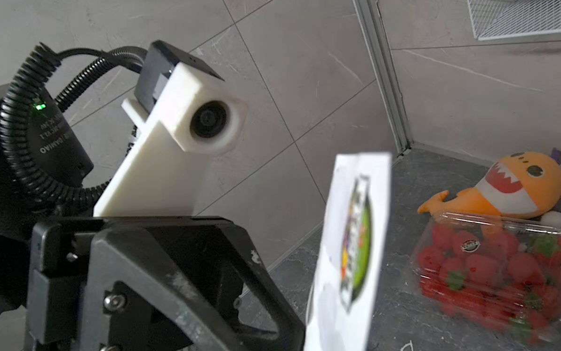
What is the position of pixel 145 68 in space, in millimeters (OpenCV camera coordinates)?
(-60, -44, 162)

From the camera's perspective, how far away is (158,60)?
0.155 metres

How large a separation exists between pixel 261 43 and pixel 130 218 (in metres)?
0.576

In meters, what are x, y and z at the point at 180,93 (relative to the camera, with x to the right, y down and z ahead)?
(-0.040, -0.031, 0.145)

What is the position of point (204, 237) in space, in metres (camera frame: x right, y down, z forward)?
(-0.040, 0.033, 0.180)

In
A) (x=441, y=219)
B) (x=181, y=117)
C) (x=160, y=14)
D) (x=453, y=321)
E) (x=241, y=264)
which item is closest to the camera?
(x=181, y=117)

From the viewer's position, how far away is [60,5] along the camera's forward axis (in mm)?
555

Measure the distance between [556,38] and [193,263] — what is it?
0.570 metres

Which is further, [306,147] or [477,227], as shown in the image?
[306,147]

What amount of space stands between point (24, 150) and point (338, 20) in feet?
2.232

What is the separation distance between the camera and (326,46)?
2.395 ft

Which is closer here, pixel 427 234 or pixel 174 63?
pixel 174 63

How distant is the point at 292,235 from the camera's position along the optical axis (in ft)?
2.668

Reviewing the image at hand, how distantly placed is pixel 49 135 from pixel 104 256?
98 mm

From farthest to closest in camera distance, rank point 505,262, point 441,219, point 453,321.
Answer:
1. point 441,219
2. point 453,321
3. point 505,262

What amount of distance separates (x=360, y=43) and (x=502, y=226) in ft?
1.668

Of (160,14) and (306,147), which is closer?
(160,14)

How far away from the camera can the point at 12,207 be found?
0.186m

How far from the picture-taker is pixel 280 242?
31.62 inches

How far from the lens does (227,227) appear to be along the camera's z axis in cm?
18.6

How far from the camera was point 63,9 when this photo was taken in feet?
1.827

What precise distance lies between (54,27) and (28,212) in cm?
47.4

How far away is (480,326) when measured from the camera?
0.394 meters
